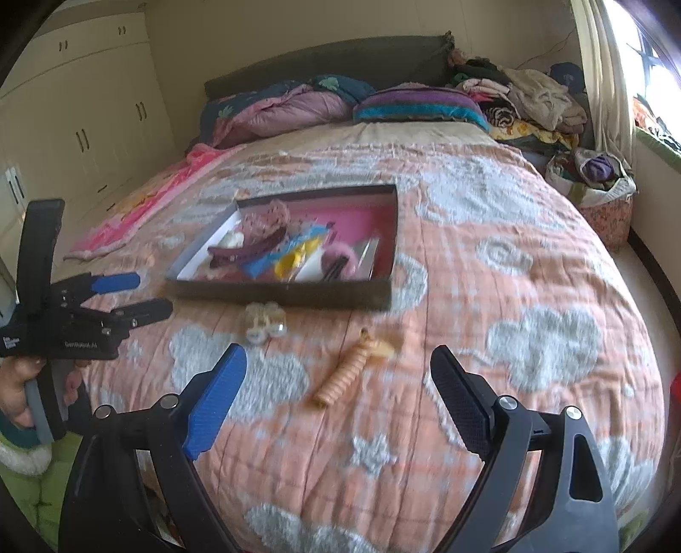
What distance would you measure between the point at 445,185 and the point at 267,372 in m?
0.440

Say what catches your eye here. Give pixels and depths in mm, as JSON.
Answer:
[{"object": "orange clip", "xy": [341, 374], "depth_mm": 206}, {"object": "cream clip", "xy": [265, 323], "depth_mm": 249}]

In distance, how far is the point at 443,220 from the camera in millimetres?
355

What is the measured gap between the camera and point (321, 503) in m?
0.140

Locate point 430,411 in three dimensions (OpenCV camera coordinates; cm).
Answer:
(7.1, 10.3, 17.4)

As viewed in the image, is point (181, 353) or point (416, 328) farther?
point (181, 353)

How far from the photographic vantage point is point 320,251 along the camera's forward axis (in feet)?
1.060

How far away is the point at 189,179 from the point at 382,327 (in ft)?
3.231

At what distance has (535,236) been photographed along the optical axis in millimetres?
286

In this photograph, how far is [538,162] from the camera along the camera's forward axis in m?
1.101

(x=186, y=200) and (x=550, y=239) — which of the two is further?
(x=186, y=200)

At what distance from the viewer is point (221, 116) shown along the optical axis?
3.749 ft

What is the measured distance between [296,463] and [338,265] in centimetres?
18.3

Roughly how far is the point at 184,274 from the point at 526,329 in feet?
1.447

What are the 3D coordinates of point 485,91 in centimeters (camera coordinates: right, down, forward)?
(86.1, -109.6, 104.8)

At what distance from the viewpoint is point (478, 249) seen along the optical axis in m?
0.293

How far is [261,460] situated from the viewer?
6.59 inches

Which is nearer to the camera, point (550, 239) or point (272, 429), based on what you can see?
point (272, 429)
